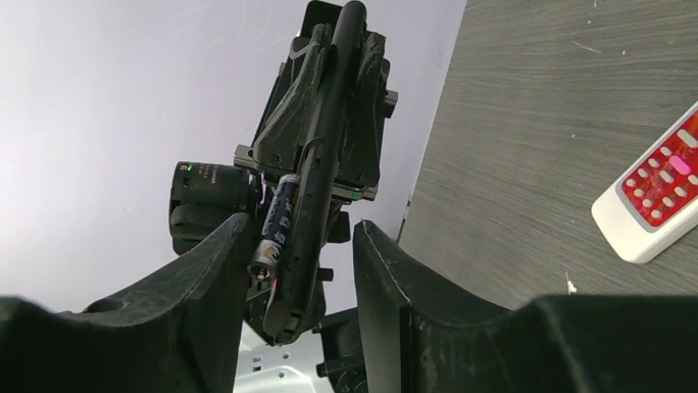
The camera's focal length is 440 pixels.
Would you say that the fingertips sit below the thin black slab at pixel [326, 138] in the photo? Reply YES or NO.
YES
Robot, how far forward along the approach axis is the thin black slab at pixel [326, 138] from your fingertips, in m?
0.03 m
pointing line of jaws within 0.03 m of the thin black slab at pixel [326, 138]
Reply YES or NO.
YES
